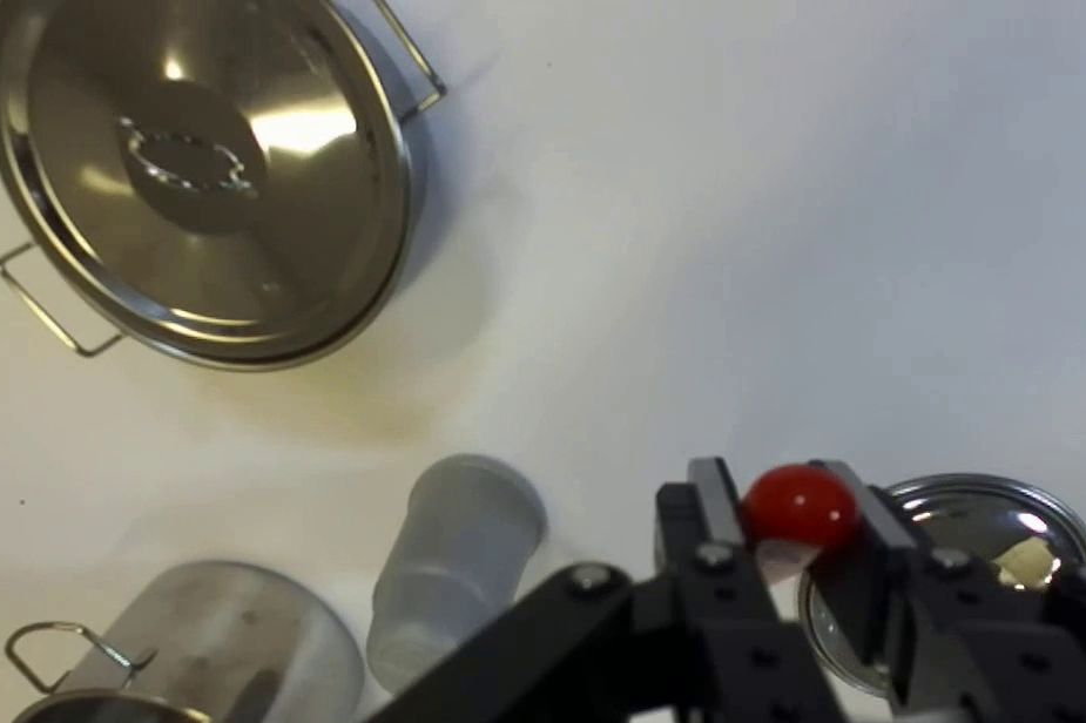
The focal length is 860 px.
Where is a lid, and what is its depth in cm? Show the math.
Location: (195, 133)
Edge pixels: (6, 184), (410, 184)
Apparent span = 410 - 6 = 404 px
Real span: about 10.3 cm
Distance from the camera = focal length * real span / apparent span = 860 * 10.3 / 404 = 21.9 cm
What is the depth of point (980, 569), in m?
0.13
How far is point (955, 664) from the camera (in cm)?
9.9
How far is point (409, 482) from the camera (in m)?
0.29
